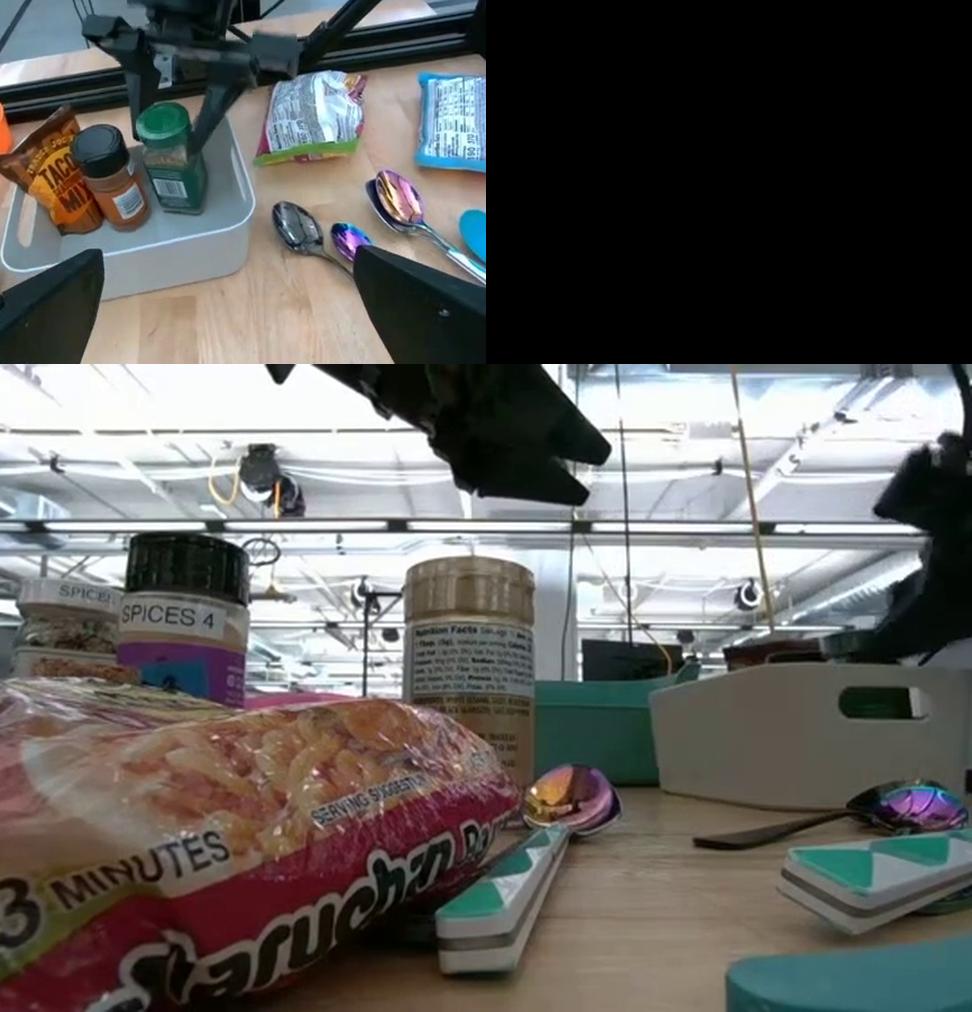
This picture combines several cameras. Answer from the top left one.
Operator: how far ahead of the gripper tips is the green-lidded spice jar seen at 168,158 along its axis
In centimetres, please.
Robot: 19.4 centimetres
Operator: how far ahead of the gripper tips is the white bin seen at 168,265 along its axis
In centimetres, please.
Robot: 15.2 centimetres
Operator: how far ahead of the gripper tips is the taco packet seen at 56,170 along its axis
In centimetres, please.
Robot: 19.9 centimetres
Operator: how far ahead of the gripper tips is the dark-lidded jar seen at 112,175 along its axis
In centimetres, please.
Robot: 18.8 centimetres
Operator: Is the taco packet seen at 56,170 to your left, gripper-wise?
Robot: yep
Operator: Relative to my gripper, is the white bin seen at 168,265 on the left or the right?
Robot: left
